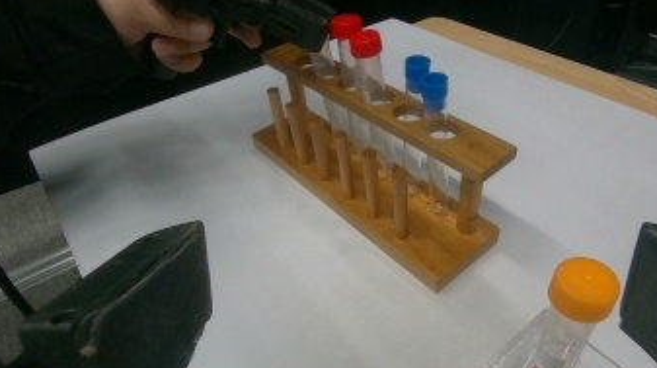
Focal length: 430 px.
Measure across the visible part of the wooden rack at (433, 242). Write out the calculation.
Physical span ≈ 21.0 cm
Opposite edges: (273, 117), (498, 230)
Span in the image = sqrt((498 - 273)^2 + (230 - 117)^2) = 252 px
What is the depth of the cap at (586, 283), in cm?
15.0
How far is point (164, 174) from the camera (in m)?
0.395
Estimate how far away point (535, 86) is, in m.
0.478
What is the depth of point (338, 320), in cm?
27.3
